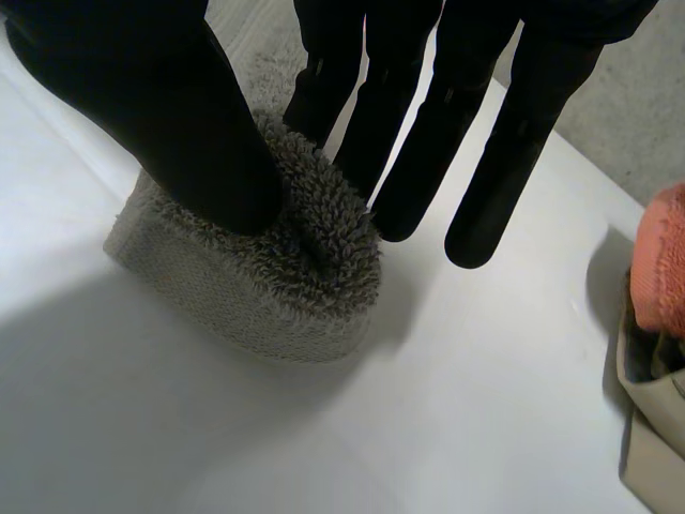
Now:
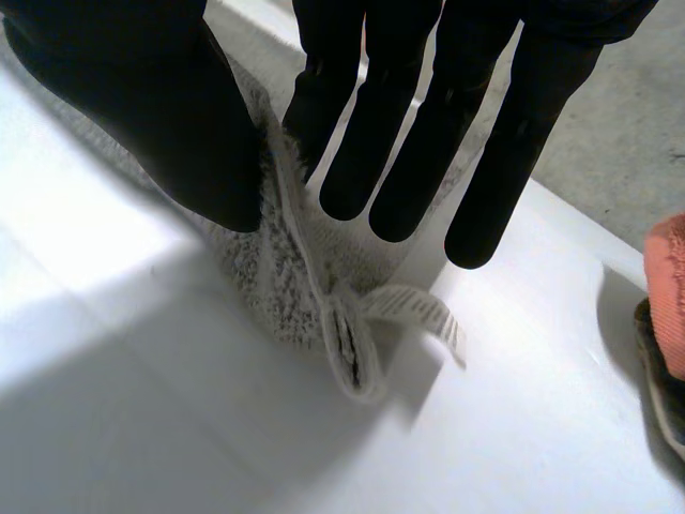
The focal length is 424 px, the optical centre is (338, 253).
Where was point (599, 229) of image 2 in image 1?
[617, 190]
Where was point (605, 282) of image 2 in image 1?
[605, 241]
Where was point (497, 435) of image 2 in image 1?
[466, 356]
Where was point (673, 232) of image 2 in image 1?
[676, 197]
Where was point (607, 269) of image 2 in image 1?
[611, 230]
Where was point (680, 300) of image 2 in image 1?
[659, 259]
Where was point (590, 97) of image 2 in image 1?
[630, 51]
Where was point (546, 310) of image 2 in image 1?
[537, 259]
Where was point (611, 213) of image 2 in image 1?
[632, 175]
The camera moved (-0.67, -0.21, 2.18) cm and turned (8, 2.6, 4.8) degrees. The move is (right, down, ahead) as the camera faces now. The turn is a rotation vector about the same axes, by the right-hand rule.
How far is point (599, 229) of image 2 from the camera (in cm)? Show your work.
Same point in image 1: (617, 190)
Lens distortion: small
Corrected for the turn = (617, 190) rotated by (-8, -2.6, -4.8) degrees = (583, 229)
Shift in x = 583 − 599 = -16 px
Pixels from centre = 583 − 338 = 245 px
Depth = (focal length × move right − pixels from centre × move ahead) ÷ shift = (424 × (-0.67) − 245 × 2.18) ÷ (-16) = (-284.08 − 534.1) ÷ (-16) = -818.18 ÷ (-16) = 51.1 cm
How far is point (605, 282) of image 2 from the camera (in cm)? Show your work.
Same point in image 1: (605, 241)
Lens distortion: small
Corrected for the turn = (605, 241) rotated by (-8, -2.6, -4.8) degrees = (580, 279)
Shift in x = 580 − 605 = -25 px
Pixels from centre = 580 − 338 = 242 px
Depth = (focal length × move right − pixels from centre × move ahead) ÷ shift = (424 × (-0.67) − 242 × 2.18) ÷ (-25) = (-284.08 − 527.56) ÷ (-25) = -811.64 ÷ (-25) = 32.5 cm
